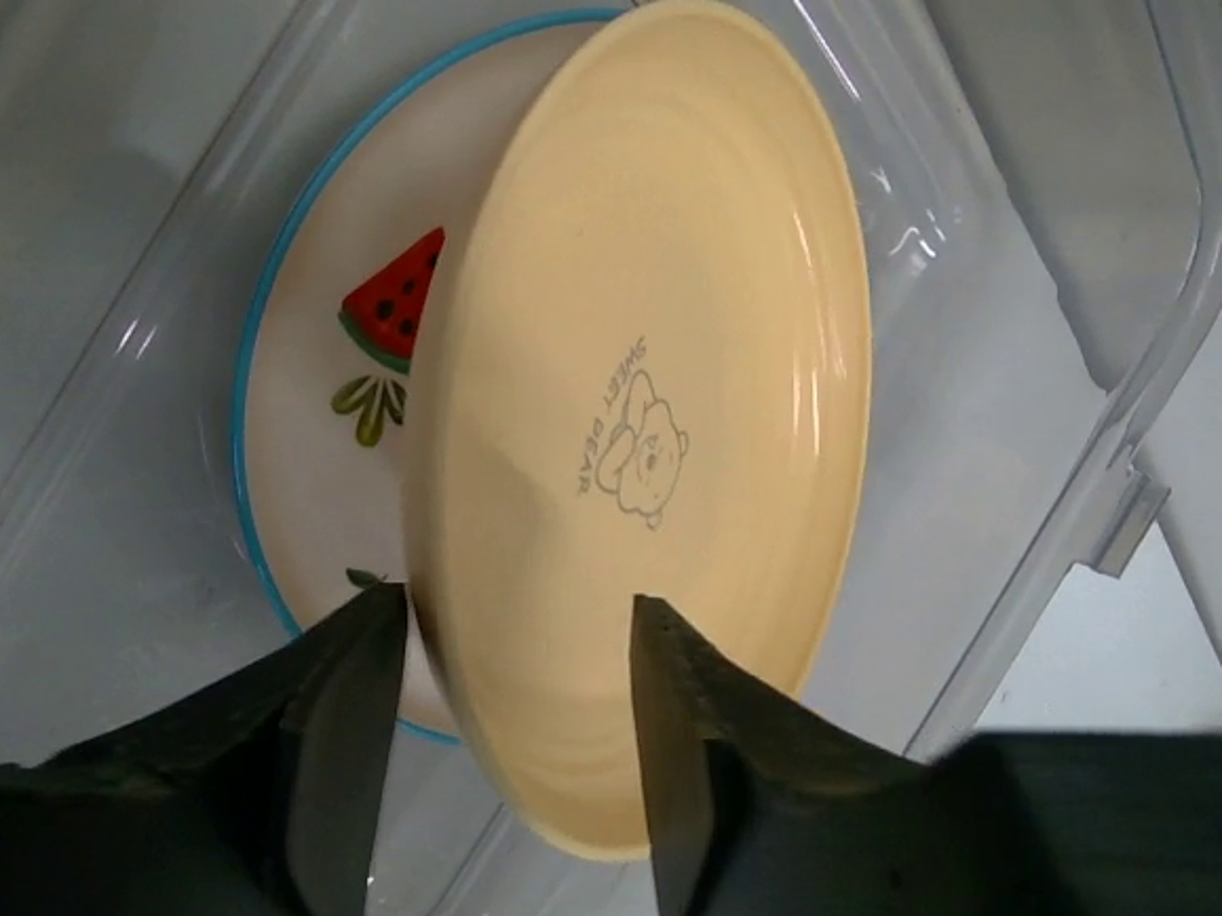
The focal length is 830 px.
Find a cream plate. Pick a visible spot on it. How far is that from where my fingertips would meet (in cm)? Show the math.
Where the fingertips would meet: pixel (512, 607), depth ≈ 14.9 cm
Cream plate: pixel (319, 399), depth ≈ 20.6 cm
Forward = object depth - fingertip depth = 20.6 - 14.9 = 5.7 cm
Right of the fingertips ≈ -5.0 cm
Down from the fingertips ≈ -4.5 cm
Distance = √(forward² + right² + down²) = √(5.7² + (-5.0)² + (-4.5)²) = 8.8 cm
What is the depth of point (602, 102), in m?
0.16
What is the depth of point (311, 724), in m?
0.09
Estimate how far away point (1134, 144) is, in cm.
25.1
